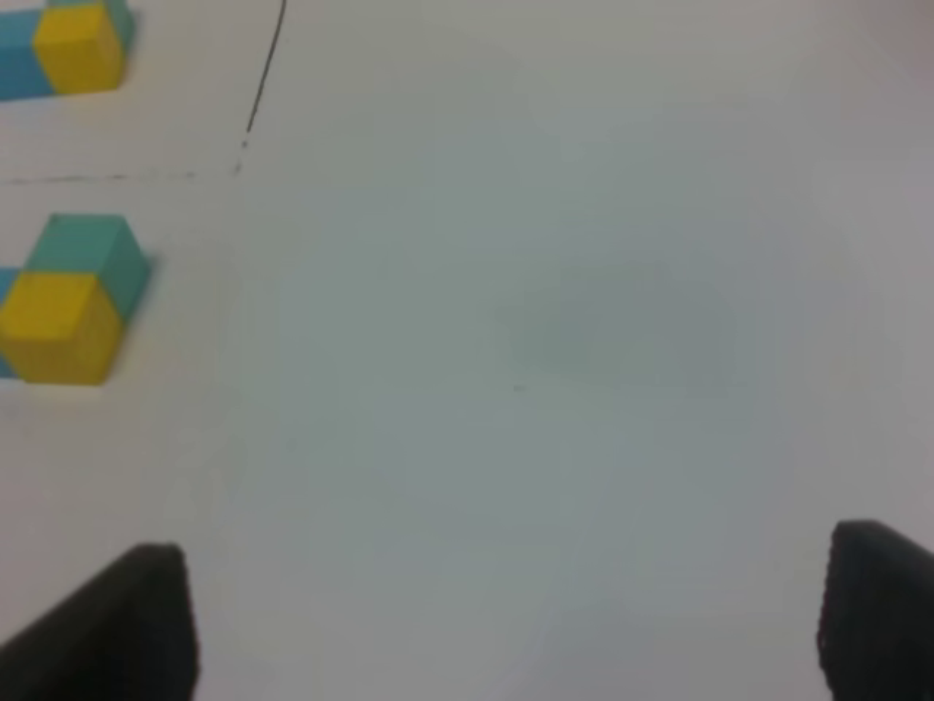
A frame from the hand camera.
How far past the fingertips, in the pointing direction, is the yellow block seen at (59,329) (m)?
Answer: The yellow block seen at (59,329): 0.23 m.
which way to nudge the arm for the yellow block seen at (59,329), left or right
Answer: That's left.
